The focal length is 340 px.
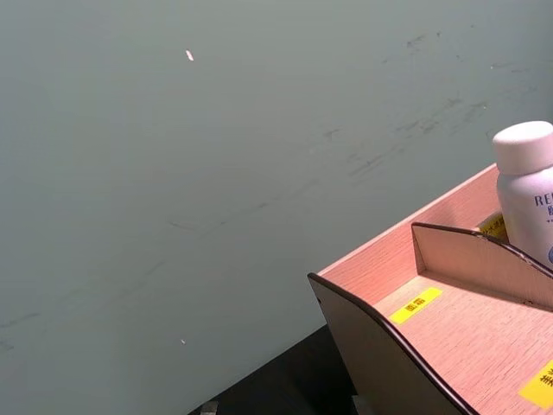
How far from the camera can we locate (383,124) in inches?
16.54

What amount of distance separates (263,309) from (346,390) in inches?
5.19

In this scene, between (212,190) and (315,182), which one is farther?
(315,182)

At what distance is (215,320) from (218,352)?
0.043m

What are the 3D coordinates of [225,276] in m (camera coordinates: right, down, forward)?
(-0.061, 0.086, 0.397)

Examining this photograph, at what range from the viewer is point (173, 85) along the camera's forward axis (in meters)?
0.343

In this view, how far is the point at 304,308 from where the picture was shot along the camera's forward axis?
43.3 cm

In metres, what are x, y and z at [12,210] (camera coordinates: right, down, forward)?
(-0.254, 0.008, 0.322)

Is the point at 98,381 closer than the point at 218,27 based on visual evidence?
No

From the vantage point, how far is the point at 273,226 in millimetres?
402

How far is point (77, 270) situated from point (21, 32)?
0.227 m

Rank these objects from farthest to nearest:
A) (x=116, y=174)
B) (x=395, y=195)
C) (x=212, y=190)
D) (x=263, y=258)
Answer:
1. (x=395, y=195)
2. (x=263, y=258)
3. (x=212, y=190)
4. (x=116, y=174)

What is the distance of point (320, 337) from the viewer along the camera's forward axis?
41.3 centimetres

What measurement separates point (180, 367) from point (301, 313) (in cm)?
15.8

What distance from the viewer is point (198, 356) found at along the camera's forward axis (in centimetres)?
40.4

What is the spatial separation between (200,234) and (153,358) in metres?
0.155

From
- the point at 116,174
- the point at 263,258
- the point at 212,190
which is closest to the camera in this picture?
the point at 116,174

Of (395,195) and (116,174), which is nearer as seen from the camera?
(116,174)

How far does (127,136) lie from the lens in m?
0.339

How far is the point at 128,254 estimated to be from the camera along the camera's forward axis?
1.182 feet

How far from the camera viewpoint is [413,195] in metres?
0.452

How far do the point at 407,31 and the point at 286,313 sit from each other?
375mm

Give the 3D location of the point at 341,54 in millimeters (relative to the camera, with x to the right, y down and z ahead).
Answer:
(73, -169, 387)
